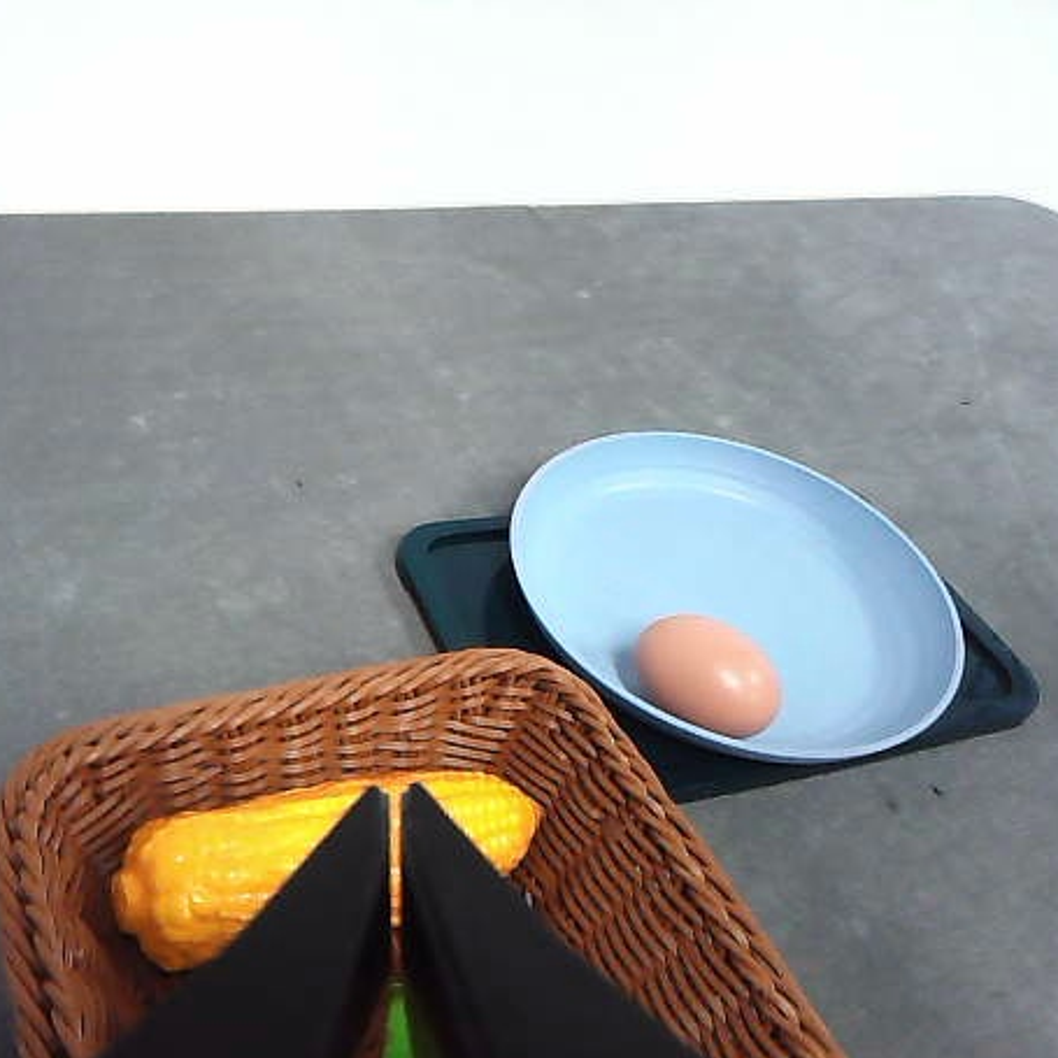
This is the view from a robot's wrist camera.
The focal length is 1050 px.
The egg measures 6cm across.
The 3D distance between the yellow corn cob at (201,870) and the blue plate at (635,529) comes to 31cm.
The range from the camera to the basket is 33cm.
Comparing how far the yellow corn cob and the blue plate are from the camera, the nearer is the yellow corn cob.
